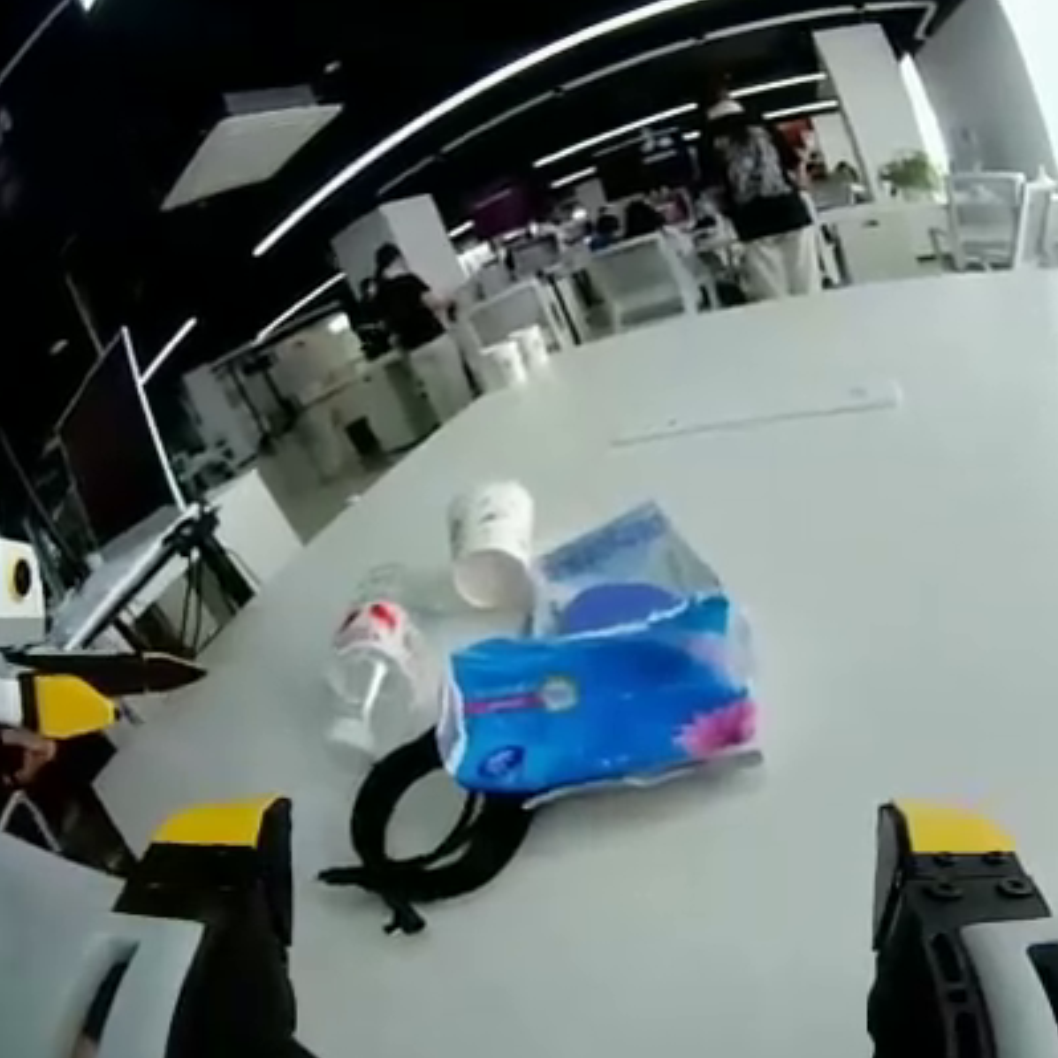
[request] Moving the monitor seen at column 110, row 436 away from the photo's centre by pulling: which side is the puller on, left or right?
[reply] left
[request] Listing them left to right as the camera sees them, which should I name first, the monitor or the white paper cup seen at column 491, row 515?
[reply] the monitor
